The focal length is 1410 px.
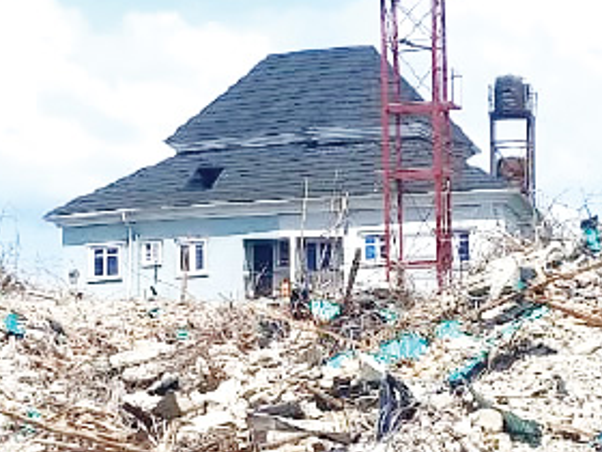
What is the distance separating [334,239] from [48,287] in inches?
220

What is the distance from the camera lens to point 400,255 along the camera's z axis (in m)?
25.8

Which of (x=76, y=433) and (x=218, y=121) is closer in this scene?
(x=76, y=433)

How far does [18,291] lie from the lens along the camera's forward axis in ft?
72.6

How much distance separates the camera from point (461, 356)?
14.0m

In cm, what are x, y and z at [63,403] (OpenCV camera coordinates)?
(-255, 190, 1507)

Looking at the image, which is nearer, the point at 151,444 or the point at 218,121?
the point at 151,444

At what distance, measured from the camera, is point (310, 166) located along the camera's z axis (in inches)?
1202

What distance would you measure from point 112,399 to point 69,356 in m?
3.17

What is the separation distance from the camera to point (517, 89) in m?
31.8

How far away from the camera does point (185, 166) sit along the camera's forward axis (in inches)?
1282

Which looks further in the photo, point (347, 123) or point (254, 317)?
point (347, 123)

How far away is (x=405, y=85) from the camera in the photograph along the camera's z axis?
104 feet

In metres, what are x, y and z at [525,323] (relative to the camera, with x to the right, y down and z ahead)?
(2.28, 0.99, 14.34)

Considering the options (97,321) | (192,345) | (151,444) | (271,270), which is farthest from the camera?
(271,270)

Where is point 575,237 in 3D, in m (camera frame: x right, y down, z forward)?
(3.52, 0.15, 18.14)

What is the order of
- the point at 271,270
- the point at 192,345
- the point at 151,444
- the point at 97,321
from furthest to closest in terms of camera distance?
the point at 271,270 > the point at 97,321 > the point at 192,345 > the point at 151,444

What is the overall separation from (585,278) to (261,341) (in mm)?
3918

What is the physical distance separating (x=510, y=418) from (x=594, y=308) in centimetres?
319

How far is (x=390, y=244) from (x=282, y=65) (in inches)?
395

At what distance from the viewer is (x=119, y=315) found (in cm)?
2106

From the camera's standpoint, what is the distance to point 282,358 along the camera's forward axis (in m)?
15.7

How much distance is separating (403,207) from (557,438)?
16.0 m
